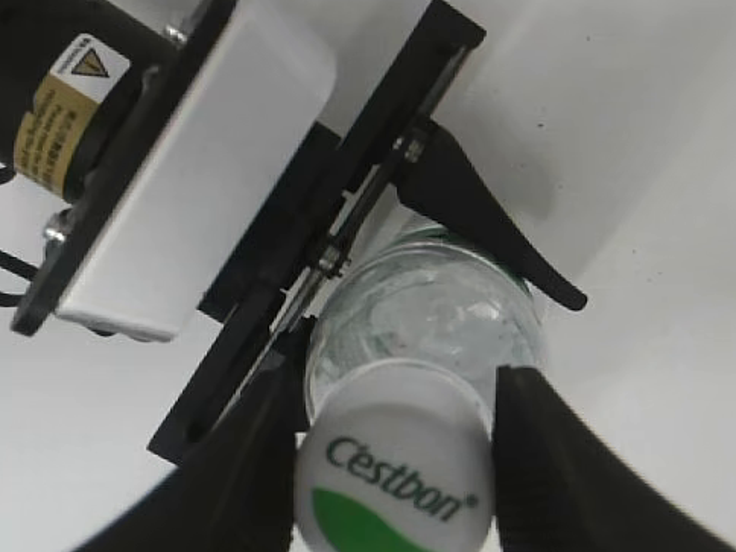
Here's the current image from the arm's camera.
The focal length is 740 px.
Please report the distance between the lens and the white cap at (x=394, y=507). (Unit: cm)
9.9 centimetres
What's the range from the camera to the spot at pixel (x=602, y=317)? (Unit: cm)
26.7 centimetres
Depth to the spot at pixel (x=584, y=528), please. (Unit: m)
0.075 metres
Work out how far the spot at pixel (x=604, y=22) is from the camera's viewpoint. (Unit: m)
0.254 metres
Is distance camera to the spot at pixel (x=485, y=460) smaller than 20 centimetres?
yes
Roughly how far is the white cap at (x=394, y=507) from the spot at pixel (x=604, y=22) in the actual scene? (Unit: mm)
210 millimetres
